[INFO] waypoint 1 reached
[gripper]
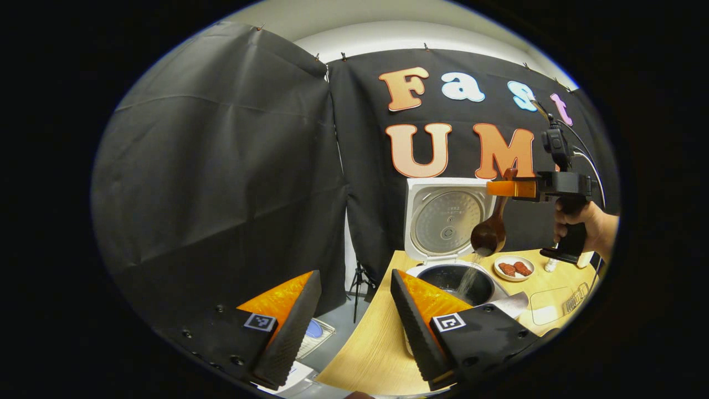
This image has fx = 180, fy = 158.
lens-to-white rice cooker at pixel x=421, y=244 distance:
432 millimeters
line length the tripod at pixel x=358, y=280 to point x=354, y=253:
285 millimeters
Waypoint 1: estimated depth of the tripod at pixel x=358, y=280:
1216 millimeters
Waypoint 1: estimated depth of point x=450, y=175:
763 millimeters
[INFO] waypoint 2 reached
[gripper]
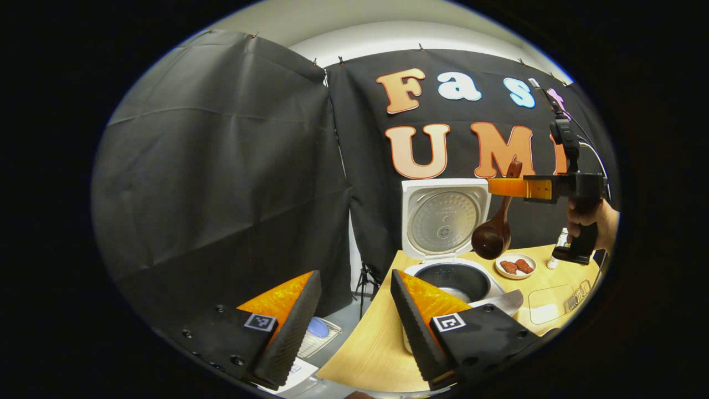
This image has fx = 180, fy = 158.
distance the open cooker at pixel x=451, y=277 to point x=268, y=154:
729 millimeters
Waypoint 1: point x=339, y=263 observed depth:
1049 millimeters
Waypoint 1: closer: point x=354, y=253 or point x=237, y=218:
point x=237, y=218
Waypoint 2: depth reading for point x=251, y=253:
450 millimeters
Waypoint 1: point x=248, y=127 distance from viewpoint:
418 millimeters
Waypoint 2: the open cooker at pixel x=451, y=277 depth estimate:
424 millimeters
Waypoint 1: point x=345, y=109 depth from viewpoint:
924 millimeters
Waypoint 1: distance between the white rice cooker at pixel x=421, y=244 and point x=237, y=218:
494 millimeters
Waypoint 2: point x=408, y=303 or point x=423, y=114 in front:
point x=408, y=303
